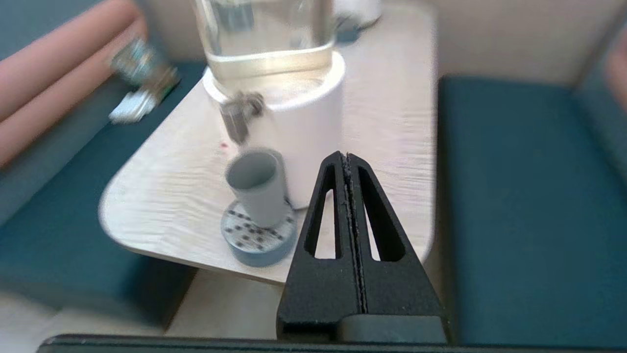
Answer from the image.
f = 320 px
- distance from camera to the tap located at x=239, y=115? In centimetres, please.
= 38.4
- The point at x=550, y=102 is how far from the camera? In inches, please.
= 44.7
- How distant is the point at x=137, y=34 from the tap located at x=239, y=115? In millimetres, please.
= 1357
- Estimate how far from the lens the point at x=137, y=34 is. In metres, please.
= 1.397
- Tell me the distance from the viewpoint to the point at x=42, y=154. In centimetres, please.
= 107.9
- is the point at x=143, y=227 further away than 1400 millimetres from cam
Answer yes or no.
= No
